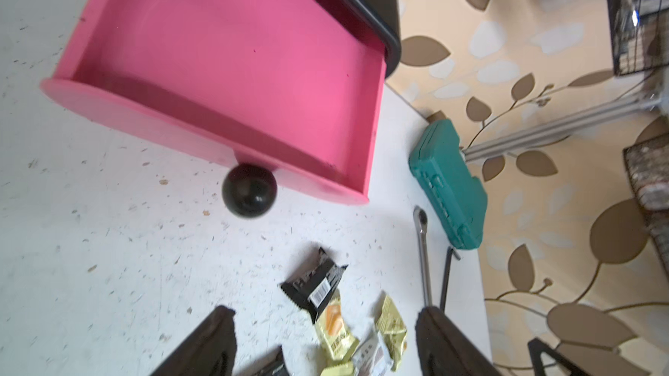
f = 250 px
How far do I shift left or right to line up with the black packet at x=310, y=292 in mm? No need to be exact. The lateral move that lines the hand up with the black packet at x=310, y=292 is 19 mm to the left.
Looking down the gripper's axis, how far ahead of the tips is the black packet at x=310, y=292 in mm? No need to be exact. Only counting the approach direction, the black packet at x=310, y=292 is forward of the fingertip plane by 128 mm.
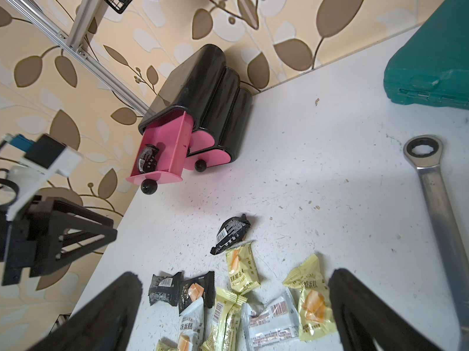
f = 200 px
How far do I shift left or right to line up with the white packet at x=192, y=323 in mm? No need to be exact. The lateral move that lines the hand up with the white packet at x=192, y=323 is 59 mm to the left.
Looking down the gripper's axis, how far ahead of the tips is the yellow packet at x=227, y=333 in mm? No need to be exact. Only counting the approach direction, the yellow packet at x=227, y=333 is forward of the fingertip plane by 82 mm.
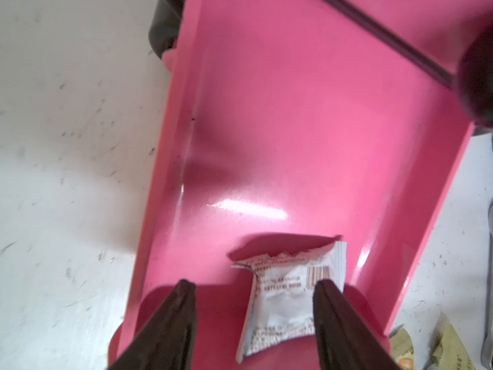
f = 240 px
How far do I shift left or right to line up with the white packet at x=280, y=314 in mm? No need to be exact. The lateral move that lines the hand up with the white packet at x=280, y=314 is 12 mm to the right.
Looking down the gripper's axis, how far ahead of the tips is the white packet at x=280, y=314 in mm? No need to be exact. Only counting the approach direction, the white packet at x=280, y=314 is forward of the fingertip plane by 15 mm.
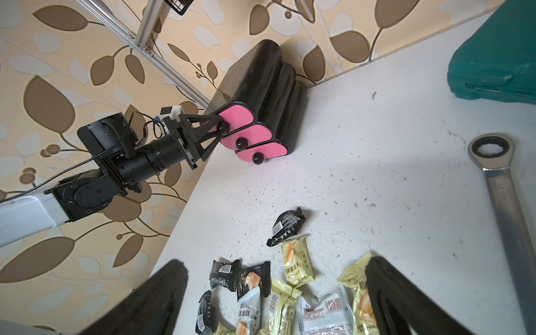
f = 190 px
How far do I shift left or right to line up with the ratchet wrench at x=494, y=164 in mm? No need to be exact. The lateral move that lines the hand up with the ratchet wrench at x=494, y=164 is 248 mm to the right.
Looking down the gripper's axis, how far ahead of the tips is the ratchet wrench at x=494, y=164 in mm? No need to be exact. Only counting the approach direction, the ratchet wrench at x=494, y=164 is forward of the fingertip plane by 127 mm.
